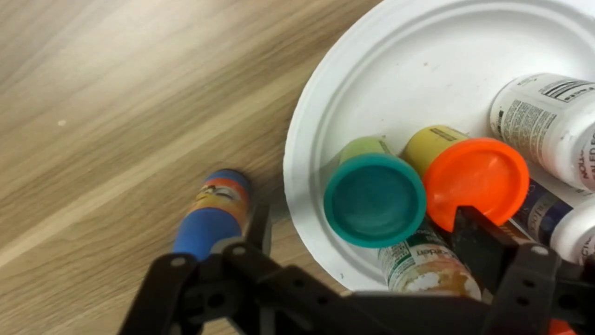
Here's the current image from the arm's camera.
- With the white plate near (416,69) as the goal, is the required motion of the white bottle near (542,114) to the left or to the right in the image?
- left
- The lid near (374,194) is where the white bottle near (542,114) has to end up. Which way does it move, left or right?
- left
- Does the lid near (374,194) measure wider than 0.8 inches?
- yes
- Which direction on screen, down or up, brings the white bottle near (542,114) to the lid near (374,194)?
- down
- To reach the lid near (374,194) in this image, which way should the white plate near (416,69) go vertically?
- down
